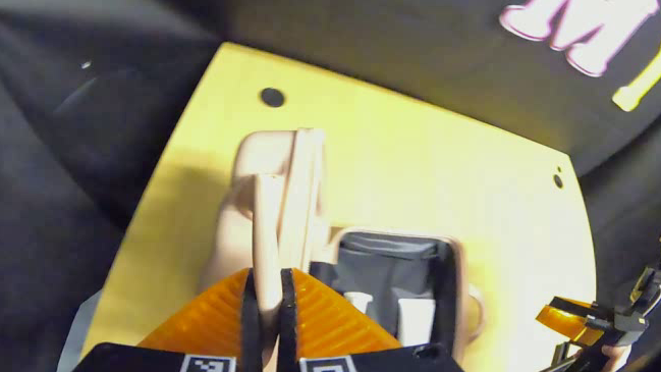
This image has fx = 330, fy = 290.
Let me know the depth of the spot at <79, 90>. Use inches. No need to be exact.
20in.
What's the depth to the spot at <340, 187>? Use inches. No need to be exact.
22in.
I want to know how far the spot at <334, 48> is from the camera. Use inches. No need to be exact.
19in.
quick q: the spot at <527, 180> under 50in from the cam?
Yes.
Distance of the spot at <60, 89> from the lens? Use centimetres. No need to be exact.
47cm.
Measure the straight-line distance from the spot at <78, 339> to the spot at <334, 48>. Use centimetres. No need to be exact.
132cm.
